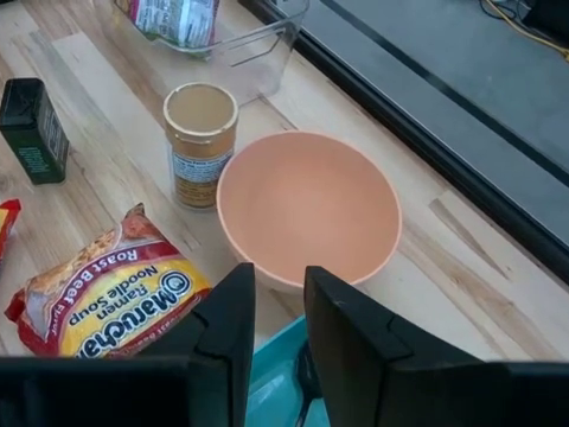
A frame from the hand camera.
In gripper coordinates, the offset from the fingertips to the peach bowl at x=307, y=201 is 0.048 m right, 0.063 m down and 0.257 m forward.
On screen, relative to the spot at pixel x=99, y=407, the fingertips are higher.
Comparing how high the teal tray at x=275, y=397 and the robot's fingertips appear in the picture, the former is lower.
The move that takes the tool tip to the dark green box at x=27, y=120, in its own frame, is 0.188 m left, 0.018 m up and 0.223 m forward.
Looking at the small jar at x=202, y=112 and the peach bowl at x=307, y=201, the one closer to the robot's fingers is the small jar.
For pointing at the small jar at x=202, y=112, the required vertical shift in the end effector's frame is up.
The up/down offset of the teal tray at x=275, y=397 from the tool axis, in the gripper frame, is 0.177 m down.
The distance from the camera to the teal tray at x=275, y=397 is 0.291 m.
